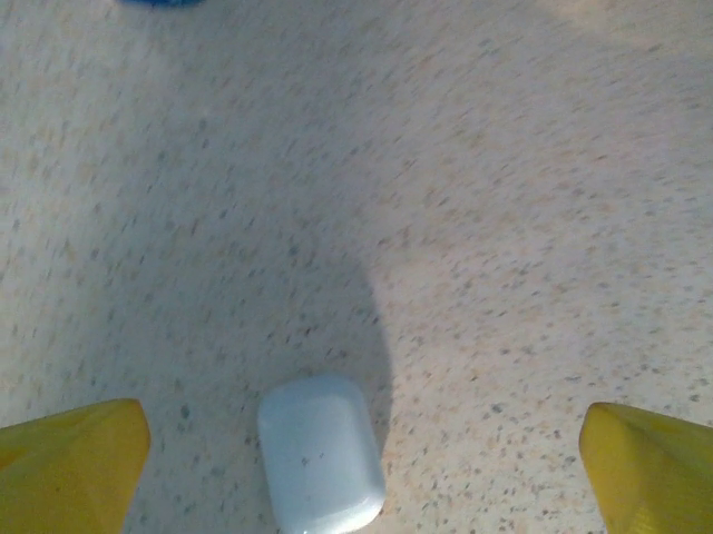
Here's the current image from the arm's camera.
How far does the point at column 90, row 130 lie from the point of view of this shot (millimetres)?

around 219 mm

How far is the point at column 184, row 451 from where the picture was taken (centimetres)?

around 18.0 cm

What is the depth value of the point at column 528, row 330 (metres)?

around 0.206 m

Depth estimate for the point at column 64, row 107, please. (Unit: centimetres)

around 22.2 cm

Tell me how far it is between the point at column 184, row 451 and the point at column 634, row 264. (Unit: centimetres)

around 23.2 cm

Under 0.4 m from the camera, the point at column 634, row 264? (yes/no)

yes

